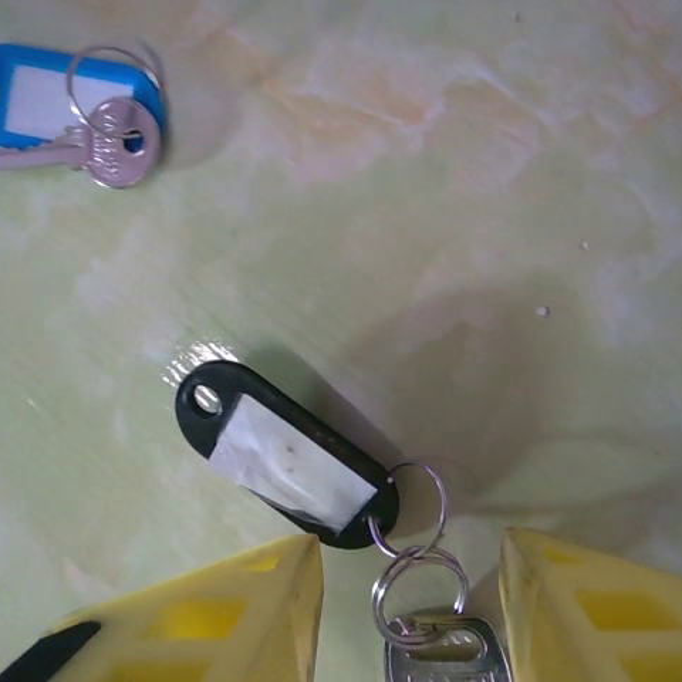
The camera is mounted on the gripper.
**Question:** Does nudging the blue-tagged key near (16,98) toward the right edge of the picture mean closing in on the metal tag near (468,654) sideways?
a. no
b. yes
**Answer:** b.

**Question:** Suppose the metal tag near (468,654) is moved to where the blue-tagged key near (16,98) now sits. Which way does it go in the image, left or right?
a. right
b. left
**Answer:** b.

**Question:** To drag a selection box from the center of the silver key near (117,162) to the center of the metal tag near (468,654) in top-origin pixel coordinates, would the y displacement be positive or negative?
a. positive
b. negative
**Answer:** a.

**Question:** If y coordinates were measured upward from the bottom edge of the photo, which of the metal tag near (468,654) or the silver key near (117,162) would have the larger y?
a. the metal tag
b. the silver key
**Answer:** b.

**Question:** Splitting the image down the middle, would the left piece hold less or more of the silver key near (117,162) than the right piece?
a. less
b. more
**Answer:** b.

